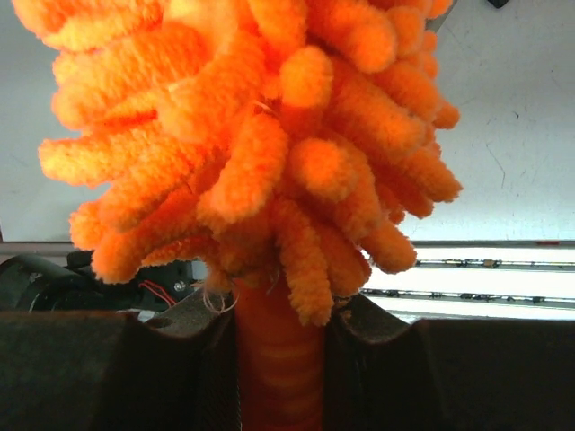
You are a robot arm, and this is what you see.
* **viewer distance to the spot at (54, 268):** 34 cm
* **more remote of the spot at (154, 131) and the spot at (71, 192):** the spot at (71, 192)
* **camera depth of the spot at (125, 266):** 7 cm
